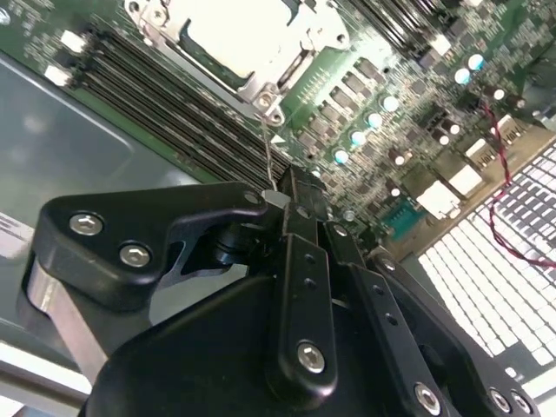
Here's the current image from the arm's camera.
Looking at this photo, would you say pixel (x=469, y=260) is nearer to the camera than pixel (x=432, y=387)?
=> nope
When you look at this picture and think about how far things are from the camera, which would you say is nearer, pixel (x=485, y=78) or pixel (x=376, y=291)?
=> Between pixel (x=485, y=78) and pixel (x=376, y=291), the one that comes first in depth is pixel (x=376, y=291).
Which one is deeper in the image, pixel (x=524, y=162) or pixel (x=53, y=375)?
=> Of pixel (x=53, y=375) and pixel (x=524, y=162), the more remote from the camera is pixel (x=524, y=162).
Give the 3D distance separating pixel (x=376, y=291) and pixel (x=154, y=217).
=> As the crow flies, pixel (x=376, y=291) to pixel (x=154, y=217) is 6.1 cm.
